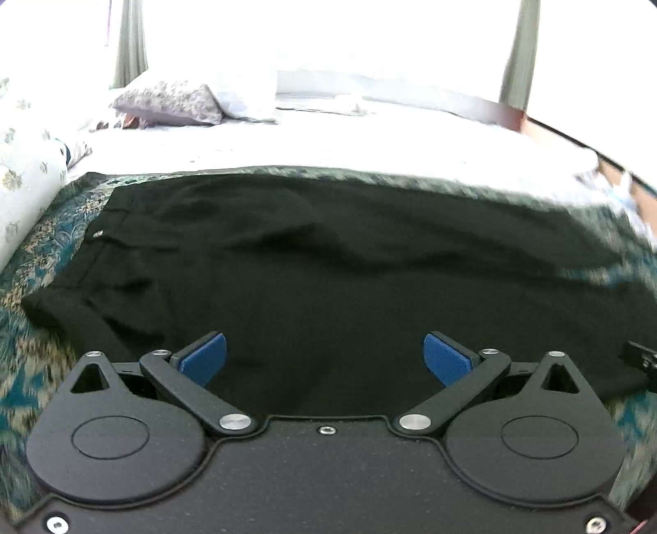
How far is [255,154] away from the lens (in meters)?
0.64

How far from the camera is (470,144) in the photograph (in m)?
0.95

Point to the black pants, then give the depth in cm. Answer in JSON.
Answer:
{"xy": [329, 263], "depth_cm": 33.0}

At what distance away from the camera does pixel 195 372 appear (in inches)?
3.90

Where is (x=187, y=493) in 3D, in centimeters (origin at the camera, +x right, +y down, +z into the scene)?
(-2.4, 4.0, 3.7)

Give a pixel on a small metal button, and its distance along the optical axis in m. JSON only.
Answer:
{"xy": [97, 234], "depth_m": 0.328}

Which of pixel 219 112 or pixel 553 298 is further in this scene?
pixel 219 112

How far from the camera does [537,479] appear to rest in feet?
0.12

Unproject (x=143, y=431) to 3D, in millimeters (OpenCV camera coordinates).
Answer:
(-39, 37, 50)

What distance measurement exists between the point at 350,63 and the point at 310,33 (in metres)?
0.26

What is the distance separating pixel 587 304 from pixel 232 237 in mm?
487

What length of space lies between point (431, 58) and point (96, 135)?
165.2cm

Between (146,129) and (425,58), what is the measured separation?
1.40 meters

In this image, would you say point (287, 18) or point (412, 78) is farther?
point (412, 78)

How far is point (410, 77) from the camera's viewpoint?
1.41m

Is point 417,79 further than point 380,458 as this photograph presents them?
Yes

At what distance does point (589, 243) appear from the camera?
1.528 feet

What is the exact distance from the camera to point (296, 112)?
1064 millimetres

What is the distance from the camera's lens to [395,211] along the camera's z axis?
44.3 cm
